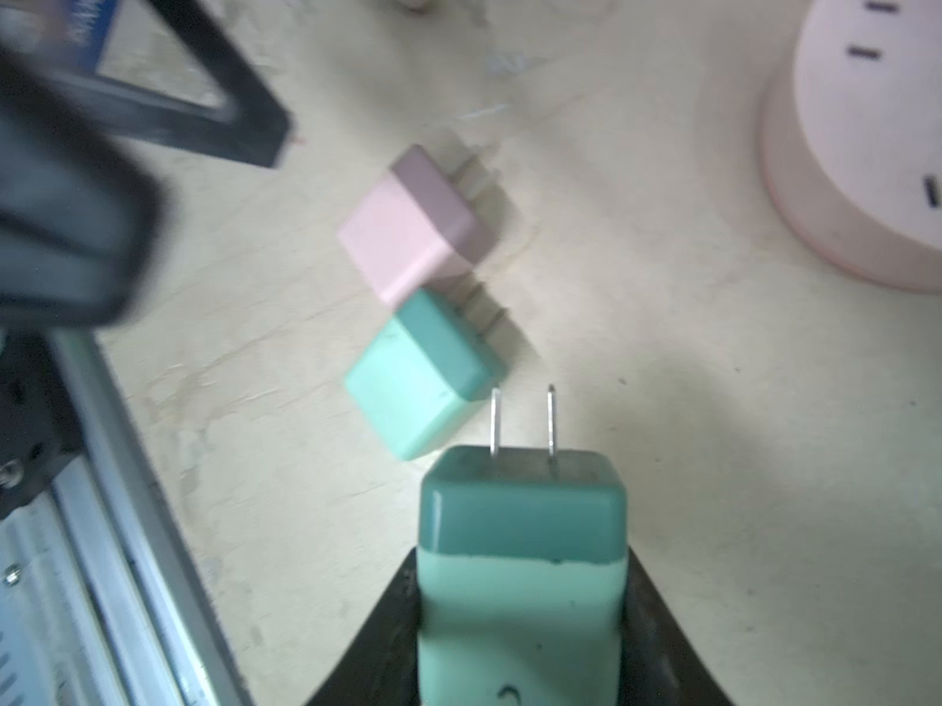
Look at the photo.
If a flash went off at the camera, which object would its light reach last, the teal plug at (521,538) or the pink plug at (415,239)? the pink plug
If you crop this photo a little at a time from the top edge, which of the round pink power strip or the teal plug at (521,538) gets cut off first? the round pink power strip
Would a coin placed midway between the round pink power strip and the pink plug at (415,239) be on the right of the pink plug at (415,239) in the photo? yes
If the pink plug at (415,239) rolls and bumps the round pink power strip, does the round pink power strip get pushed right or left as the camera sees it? right
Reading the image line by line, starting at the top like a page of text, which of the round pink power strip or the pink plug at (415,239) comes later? the pink plug
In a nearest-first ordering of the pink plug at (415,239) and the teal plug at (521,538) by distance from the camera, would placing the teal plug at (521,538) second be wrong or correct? wrong
